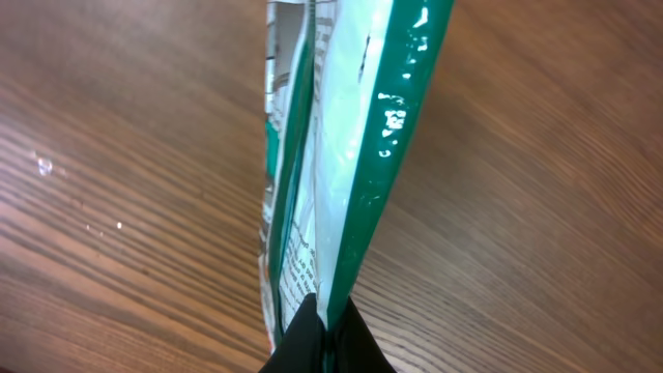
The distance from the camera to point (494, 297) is 27.1 cm.
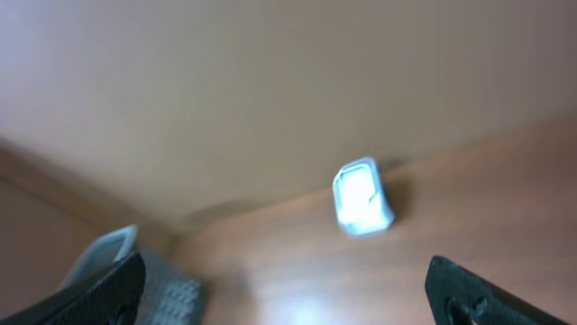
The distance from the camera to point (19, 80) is 66.7 cm.
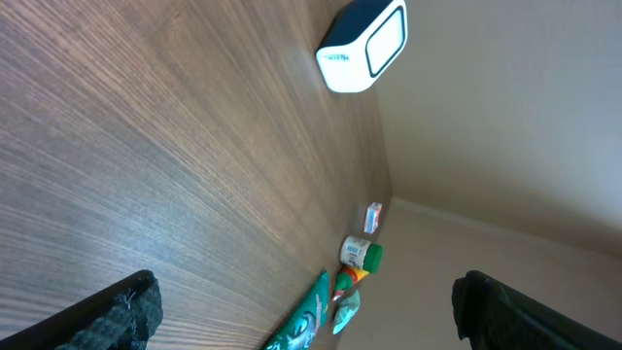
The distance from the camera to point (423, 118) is 68.0 cm.
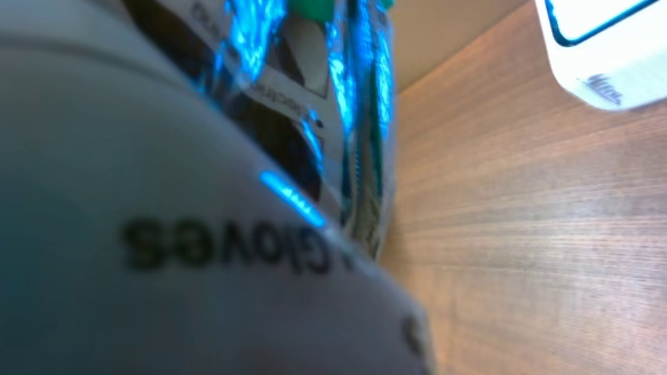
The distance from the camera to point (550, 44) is 24.9 cm.
